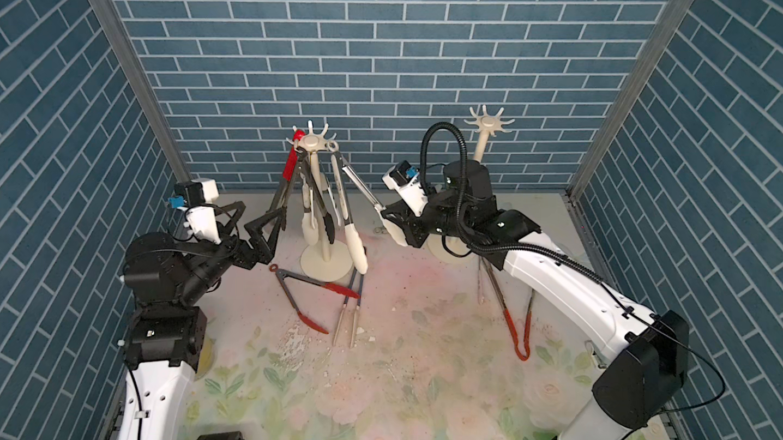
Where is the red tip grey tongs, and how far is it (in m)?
(342, 290), 1.002 m
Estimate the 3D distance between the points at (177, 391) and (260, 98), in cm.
76.8
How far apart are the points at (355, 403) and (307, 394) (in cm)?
10.5
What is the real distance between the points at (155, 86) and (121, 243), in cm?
39.7
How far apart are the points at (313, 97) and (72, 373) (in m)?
0.78
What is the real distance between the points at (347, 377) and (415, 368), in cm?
15.1
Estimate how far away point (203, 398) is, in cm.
84.7
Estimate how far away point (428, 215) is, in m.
0.68
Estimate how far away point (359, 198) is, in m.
0.76
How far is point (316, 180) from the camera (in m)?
0.81
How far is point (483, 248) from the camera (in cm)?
57.7
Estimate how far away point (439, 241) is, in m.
0.71
